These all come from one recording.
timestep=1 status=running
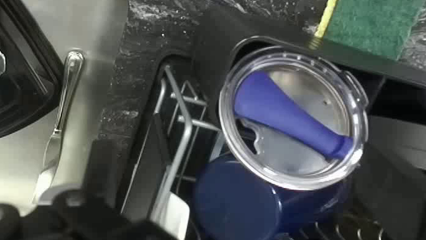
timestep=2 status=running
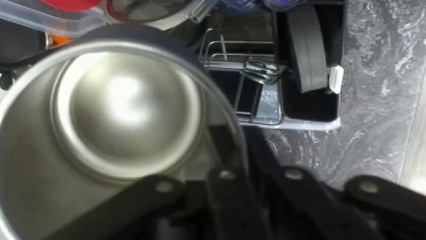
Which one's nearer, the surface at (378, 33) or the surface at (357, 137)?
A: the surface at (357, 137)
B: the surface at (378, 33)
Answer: B
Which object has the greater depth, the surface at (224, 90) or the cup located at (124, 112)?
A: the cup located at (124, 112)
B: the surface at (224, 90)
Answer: B
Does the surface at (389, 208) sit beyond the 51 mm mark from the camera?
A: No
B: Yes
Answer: B
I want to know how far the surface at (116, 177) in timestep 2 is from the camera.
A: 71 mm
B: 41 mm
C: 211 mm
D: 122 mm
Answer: C
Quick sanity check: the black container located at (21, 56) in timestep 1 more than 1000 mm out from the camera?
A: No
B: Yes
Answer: A
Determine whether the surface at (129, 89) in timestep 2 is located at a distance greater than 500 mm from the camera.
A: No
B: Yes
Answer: A
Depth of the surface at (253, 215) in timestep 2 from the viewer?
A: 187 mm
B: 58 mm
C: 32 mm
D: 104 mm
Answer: D
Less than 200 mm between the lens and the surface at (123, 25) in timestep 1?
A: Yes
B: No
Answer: B
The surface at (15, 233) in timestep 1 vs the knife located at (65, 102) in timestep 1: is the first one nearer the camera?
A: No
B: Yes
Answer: B
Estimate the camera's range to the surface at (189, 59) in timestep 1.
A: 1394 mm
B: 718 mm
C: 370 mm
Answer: C
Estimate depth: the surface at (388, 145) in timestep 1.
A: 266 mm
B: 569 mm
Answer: A
